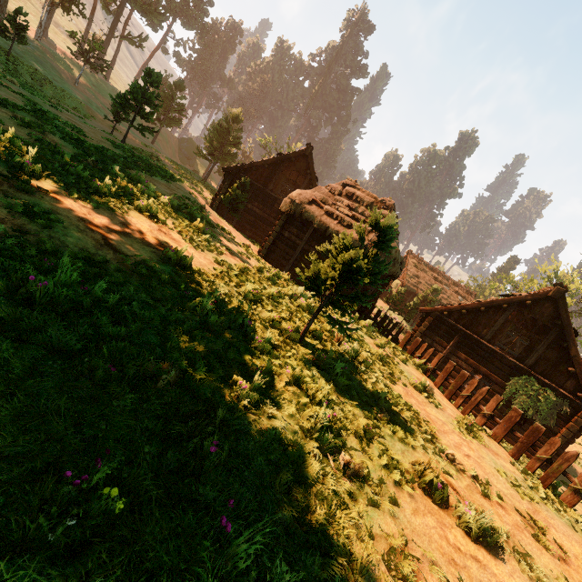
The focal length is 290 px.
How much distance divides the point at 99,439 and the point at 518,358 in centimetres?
1876

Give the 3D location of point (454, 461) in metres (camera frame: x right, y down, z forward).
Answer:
(3.40, 3.55, 6.06)

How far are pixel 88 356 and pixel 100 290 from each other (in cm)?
113

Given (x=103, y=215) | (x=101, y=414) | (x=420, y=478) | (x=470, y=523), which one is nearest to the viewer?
(x=101, y=414)

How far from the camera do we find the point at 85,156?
10.6 metres

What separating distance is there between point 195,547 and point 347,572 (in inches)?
60.7

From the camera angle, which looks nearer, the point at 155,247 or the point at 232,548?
the point at 232,548

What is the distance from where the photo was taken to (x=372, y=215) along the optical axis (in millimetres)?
6340

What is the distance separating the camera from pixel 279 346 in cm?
614

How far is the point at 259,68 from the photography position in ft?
244

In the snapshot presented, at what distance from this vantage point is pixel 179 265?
23.1ft

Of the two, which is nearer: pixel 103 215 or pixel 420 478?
pixel 420 478

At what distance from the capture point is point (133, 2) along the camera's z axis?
4041 cm

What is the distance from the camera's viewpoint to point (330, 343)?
8258mm

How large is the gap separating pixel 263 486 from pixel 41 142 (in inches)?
467

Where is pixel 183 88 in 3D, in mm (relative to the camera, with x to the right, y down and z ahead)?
(-14049, -26378, 37938)

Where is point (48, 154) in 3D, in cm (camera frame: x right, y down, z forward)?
(-725, -410, 871)

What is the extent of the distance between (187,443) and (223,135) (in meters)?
38.2

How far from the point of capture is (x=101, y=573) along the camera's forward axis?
1.78 m

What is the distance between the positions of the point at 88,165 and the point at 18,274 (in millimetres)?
8238

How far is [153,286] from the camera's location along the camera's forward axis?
17.3 feet

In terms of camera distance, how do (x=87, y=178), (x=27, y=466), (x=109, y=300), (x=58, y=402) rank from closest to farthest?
(x=27, y=466) < (x=58, y=402) < (x=109, y=300) < (x=87, y=178)

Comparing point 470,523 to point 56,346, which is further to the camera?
point 470,523
